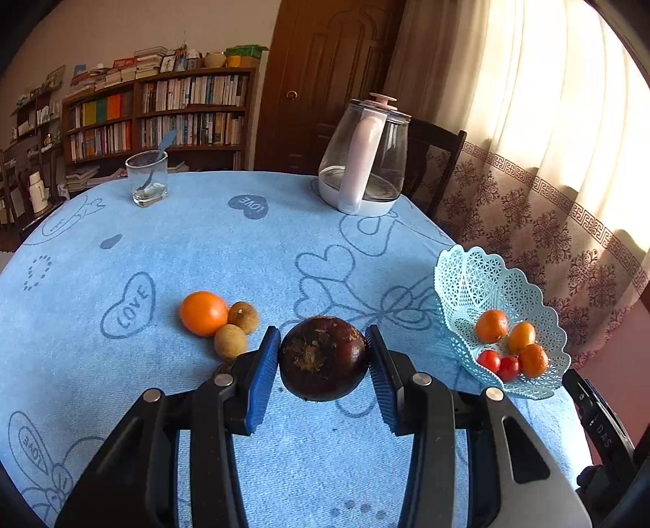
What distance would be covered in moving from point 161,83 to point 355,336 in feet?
6.094

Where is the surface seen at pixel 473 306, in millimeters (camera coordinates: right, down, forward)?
(201, 51, 286)

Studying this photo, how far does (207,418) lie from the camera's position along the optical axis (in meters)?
0.056

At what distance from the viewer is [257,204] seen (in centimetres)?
37.0

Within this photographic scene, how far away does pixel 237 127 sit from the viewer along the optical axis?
134.2 cm

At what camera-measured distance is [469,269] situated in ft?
0.963

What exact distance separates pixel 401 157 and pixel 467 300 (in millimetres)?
254

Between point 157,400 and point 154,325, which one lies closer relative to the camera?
point 157,400

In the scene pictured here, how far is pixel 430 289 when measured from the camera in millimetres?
296

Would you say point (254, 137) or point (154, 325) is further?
point (254, 137)

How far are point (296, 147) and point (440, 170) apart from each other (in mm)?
1050

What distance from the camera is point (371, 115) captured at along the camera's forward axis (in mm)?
315

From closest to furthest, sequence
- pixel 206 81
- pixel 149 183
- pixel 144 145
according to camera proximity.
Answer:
pixel 149 183 < pixel 206 81 < pixel 144 145

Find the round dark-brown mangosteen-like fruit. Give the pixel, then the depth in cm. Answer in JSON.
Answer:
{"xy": [323, 358], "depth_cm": 10.4}

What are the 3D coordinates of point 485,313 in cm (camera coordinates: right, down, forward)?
(17.9, 5.0, 23.0)

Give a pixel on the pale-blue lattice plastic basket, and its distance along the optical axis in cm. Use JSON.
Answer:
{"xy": [467, 280], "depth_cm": 29.3}

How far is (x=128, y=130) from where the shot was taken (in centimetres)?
113.7

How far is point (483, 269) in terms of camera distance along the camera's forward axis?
0.968 feet

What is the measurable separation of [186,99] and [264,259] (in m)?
1.586
